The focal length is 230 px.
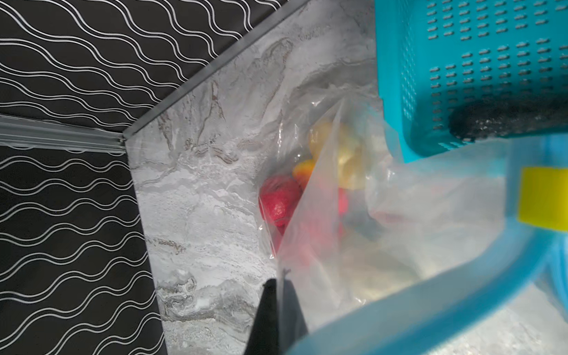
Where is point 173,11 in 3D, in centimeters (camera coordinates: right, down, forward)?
(-16.1, -22.6, 32.0)

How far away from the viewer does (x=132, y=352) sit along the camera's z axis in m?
0.45

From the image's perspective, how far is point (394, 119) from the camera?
0.619 ft

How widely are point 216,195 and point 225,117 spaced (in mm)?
125

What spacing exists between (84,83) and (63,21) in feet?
0.38

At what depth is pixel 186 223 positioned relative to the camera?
42.4 centimetres

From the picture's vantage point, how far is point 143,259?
20.54 inches

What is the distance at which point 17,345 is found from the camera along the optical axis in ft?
1.11

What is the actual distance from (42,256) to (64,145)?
19.8 centimetres

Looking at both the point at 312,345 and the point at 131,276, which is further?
the point at 131,276

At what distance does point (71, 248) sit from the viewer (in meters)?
0.42

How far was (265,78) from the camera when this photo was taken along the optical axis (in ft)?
1.17

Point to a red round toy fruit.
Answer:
(277,201)

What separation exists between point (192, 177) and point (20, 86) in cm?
28.2

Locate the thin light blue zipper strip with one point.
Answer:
(422,308)

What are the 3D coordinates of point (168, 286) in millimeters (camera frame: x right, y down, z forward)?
(-217, 188, 444)

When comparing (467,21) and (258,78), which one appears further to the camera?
(258,78)

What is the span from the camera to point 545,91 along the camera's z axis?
0.23 m

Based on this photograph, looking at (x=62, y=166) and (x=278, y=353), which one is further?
(x=62, y=166)
